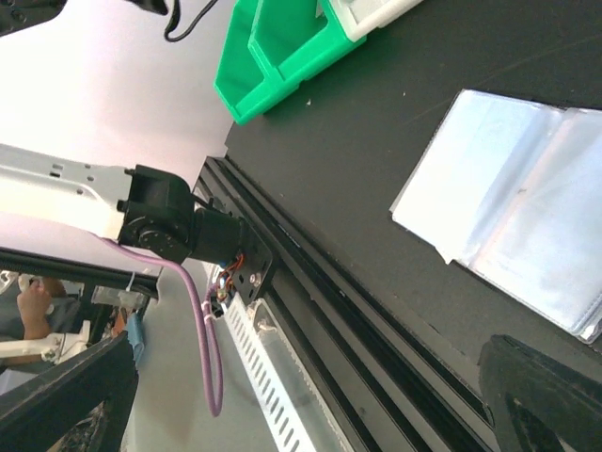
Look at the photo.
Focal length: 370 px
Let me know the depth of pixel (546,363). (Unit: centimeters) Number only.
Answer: 7.4
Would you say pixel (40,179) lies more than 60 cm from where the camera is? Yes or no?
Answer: No
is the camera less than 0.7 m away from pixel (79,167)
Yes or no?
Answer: Yes
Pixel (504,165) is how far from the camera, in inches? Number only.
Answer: 7.8
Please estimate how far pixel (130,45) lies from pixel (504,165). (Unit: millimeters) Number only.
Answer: 617
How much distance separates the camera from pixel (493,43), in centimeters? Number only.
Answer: 24.1
